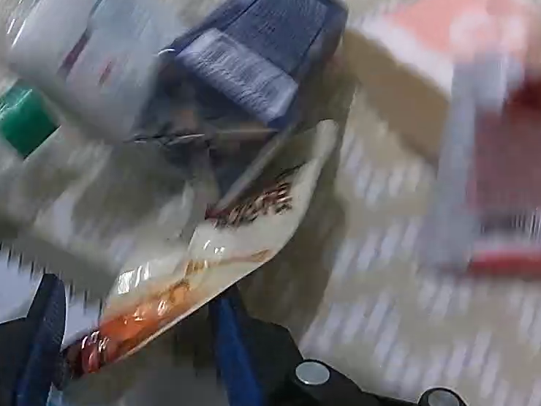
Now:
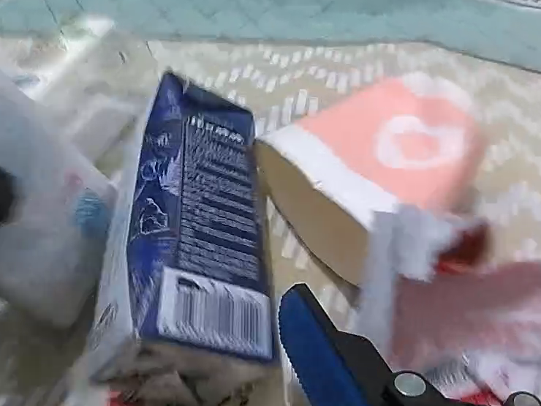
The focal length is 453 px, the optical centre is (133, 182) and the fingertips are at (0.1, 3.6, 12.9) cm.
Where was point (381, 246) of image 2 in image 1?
[462, 95]
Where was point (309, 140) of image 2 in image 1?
[393, 27]
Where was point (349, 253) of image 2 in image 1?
[431, 127]
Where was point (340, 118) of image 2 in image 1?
[423, 11]
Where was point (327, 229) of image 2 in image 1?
[411, 105]
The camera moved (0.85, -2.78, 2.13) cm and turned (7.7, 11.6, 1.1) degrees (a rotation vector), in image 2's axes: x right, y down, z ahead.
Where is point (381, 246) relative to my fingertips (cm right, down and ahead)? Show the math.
Same point in image 1: (462, 95)
Lens distortion: too large to triangulate
Depth by eye ≈ 11.6 cm
Right of the camera ≈ 7.2 cm
Down from the camera ≈ 1.8 cm
Offset = (right, down, depth) − fingertips = (7.2, 1.8, 11.6) − (0.1, 3.6, 12.9) = (7.1, -1.8, -1.3) cm
Would closing now pinch that exact spot? no
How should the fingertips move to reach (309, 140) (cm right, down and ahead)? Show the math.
Same point in image 1: (393, 27)
Lens distortion: too large to triangulate
Depth by eye ≈ 16.2 cm
Right of the camera ≈ 6.7 cm
Down from the camera ≈ -1.6 cm
Offset = (right, down, depth) − fingertips = (6.7, -1.6, 16.2) − (0.1, 3.6, 12.9) = (6.6, -5.2, 3.3) cm
Would closing now pinch that exact spot? no
